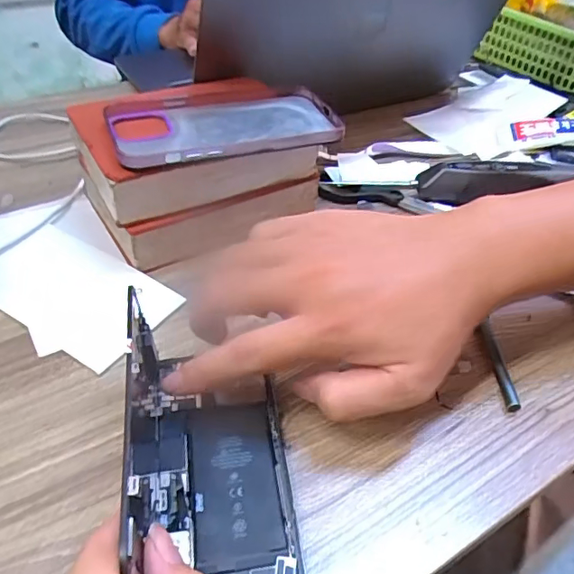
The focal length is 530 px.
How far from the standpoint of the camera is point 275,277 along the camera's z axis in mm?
270

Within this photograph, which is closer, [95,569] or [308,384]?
[95,569]

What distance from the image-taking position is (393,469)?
282mm

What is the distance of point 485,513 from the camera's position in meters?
0.270

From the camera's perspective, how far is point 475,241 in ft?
0.906

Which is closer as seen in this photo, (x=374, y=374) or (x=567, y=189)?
(x=374, y=374)

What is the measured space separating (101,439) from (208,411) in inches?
2.34

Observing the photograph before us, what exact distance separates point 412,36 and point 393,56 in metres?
0.034

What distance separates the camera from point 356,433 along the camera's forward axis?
11.65 inches

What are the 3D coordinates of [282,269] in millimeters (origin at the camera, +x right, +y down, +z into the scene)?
(-2, -9, 270)

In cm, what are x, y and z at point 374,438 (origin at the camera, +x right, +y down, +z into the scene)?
(4.9, 8.5, 29.5)

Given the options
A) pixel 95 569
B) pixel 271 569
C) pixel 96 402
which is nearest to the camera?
pixel 95 569

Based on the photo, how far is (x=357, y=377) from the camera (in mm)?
262

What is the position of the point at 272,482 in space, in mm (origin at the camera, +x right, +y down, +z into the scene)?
(-8, 99, 267)

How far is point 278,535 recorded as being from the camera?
24.7cm

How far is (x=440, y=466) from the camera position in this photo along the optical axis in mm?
286

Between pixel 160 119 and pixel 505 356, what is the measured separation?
0.300 meters

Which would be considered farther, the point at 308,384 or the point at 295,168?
the point at 295,168

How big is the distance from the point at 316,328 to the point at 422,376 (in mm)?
57

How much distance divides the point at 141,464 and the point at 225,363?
0.227 feet

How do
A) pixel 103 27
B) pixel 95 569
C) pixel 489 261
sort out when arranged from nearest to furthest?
pixel 95 569 → pixel 489 261 → pixel 103 27

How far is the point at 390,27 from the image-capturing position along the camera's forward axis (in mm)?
612

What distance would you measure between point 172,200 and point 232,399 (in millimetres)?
147
